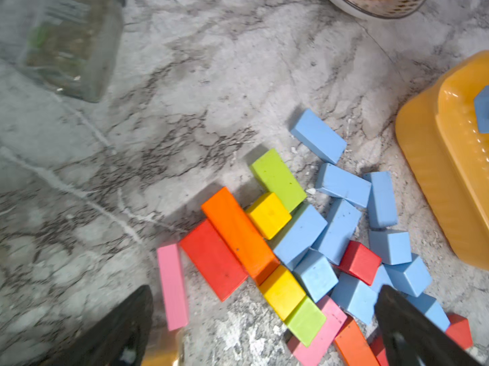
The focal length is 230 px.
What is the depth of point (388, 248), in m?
0.235
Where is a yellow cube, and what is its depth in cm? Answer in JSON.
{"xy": [269, 216], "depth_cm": 20.2}
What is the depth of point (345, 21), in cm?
29.0
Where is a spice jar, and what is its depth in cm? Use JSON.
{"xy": [67, 58], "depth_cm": 16.2}
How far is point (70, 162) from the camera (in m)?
0.188
